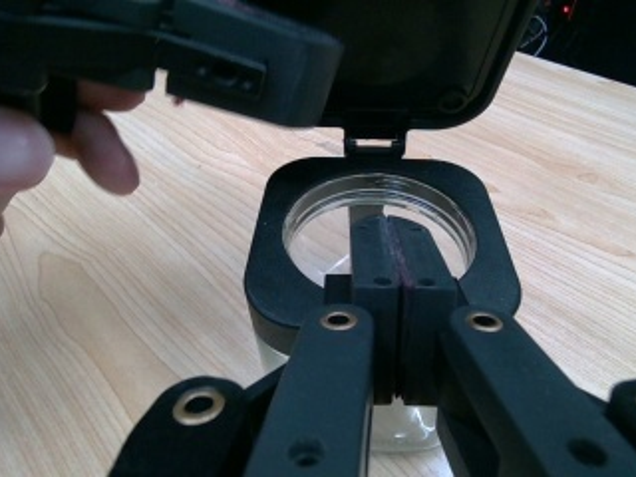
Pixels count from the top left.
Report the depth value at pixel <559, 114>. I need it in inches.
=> I'd say 13.5 in.
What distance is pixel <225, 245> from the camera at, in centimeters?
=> Pixel <225, 245> sits about 24.2 cm away.
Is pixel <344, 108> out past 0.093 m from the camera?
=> Yes
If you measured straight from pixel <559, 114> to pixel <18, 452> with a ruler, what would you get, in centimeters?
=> They're about 39.9 cm apart.
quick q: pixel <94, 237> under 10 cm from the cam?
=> No
